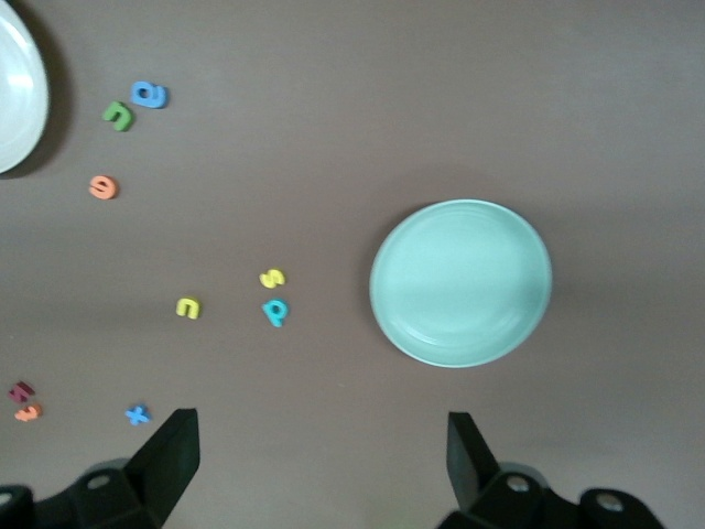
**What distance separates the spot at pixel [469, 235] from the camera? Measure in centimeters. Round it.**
48cm

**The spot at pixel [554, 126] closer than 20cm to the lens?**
no

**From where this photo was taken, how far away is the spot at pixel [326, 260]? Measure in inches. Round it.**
19in

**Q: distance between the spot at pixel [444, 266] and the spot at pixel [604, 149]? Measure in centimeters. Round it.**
21cm

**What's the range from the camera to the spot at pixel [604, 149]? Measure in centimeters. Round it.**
45cm

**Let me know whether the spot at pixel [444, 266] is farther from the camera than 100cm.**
no

